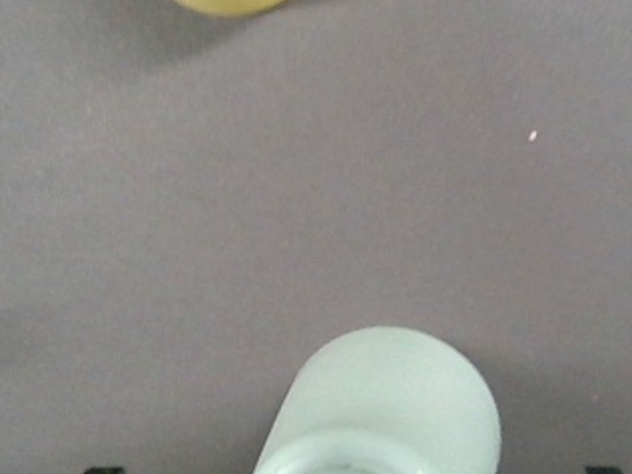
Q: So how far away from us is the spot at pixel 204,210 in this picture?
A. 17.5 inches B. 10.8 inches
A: B.
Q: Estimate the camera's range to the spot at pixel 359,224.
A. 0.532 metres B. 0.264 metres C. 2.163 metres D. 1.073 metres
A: B.
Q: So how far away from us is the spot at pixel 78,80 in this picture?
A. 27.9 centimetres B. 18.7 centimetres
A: A.
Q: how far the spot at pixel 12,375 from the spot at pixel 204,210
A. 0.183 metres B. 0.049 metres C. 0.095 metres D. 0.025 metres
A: C.
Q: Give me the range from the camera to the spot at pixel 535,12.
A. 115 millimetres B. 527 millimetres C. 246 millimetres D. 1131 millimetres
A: C.
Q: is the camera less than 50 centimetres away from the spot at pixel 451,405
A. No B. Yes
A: B.
